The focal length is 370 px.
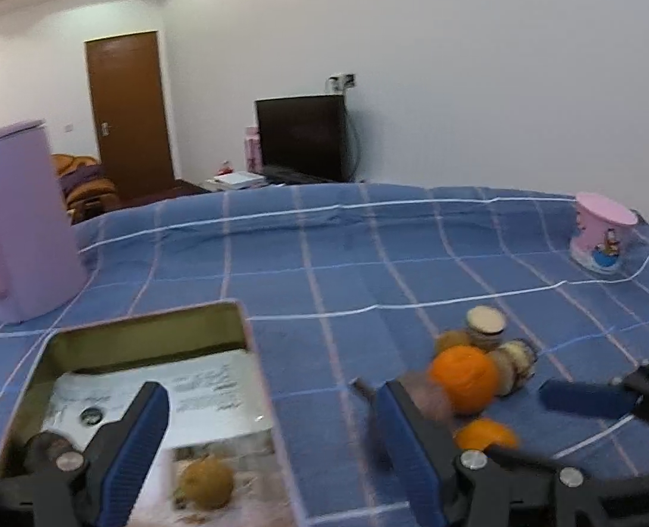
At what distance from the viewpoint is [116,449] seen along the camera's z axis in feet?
0.232

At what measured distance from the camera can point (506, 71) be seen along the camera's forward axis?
3.345 feet

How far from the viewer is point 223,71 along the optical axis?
103.66 inches

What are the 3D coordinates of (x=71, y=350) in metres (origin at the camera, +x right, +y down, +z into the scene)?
(-0.187, 0.063, 0.219)

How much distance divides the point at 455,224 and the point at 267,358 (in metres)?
0.316

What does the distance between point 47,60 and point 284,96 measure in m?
3.031

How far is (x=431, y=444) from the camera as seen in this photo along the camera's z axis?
0.083 m

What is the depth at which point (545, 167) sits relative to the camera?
103.3cm

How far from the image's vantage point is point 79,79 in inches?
118.85

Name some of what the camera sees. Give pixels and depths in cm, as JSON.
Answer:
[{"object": "small brown fruit", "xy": [209, 482], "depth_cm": 14.5}]

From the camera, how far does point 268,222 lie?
1.441 feet

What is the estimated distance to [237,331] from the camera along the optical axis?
0.256 m

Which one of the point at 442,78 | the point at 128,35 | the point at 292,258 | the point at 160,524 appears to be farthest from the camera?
the point at 128,35

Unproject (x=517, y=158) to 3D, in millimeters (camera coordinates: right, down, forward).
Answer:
(686, -374, 1114)

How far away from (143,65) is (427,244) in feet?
14.542

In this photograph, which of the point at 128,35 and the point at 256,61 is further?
the point at 128,35

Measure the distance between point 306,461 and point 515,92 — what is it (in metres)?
1.292

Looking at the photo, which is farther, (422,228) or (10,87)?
(10,87)
